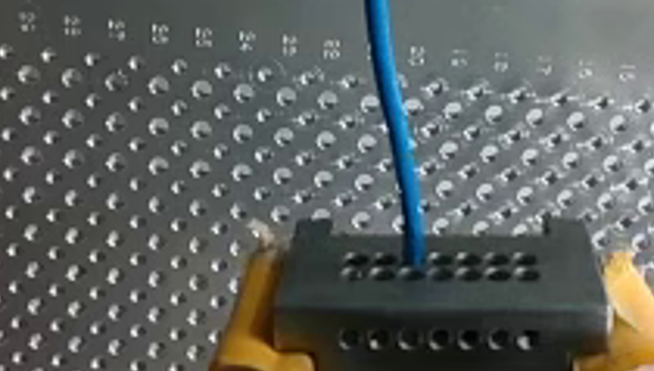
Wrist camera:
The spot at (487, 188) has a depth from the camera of 45.7 centimetres.
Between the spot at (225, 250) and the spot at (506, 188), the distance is 14.3 centimetres.
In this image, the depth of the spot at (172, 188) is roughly 46.9 centimetres.
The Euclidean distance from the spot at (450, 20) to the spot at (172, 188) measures 15.8 centimetres.
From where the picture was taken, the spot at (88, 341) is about 50.1 centimetres away.
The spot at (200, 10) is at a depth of 43.9 centimetres.
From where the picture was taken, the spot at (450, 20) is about 42.9 centimetres away.
